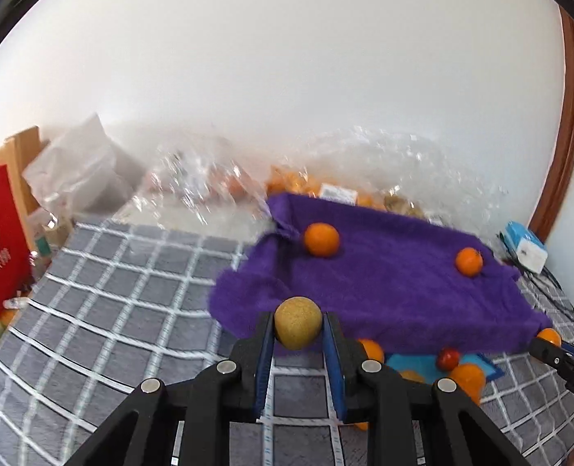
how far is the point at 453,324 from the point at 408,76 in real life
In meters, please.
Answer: 0.449 meters
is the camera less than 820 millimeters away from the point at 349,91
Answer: Yes
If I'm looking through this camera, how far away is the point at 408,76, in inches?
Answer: 14.9 inches
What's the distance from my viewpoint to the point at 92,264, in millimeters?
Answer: 203 millimeters
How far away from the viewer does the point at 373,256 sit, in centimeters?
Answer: 29.2 centimeters
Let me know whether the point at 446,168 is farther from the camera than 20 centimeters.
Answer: Yes
